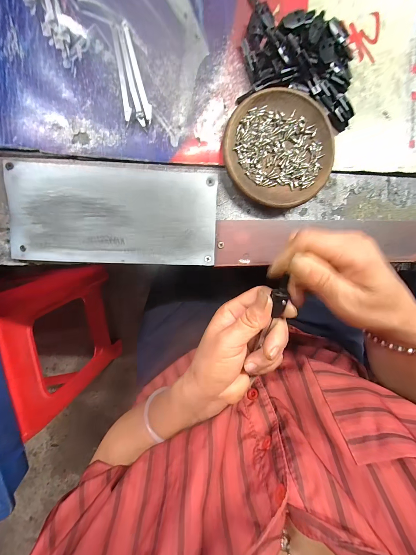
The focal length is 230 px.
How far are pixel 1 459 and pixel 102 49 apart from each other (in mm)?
566

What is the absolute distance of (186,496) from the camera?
0.174 m

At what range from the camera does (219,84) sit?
237 mm

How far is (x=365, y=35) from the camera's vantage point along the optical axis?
0.826 ft

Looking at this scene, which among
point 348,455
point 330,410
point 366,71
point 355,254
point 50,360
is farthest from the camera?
point 50,360

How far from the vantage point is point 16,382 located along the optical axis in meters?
0.418

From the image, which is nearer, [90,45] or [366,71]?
[90,45]

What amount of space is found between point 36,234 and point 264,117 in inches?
10.12

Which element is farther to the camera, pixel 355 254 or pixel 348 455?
pixel 348 455

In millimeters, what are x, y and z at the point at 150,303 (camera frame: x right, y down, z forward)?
(-100, 45, 401)

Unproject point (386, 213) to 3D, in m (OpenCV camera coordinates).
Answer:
(0.211, -0.075, 0.274)

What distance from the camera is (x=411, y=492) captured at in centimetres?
16.7

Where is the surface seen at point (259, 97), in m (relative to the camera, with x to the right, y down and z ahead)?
(0.052, -0.180, 0.232)

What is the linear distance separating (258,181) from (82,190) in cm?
17.8

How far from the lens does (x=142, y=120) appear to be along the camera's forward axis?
231mm

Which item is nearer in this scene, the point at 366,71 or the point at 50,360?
the point at 366,71

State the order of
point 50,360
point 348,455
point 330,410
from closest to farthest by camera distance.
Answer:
point 348,455
point 330,410
point 50,360

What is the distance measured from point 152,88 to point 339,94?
0.193 metres

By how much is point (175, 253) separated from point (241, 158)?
4.67 inches

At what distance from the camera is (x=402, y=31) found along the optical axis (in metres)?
0.256

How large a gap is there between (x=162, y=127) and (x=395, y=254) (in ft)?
0.989

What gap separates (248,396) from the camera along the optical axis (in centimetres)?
27.7

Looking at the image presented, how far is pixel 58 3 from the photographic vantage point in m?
0.216
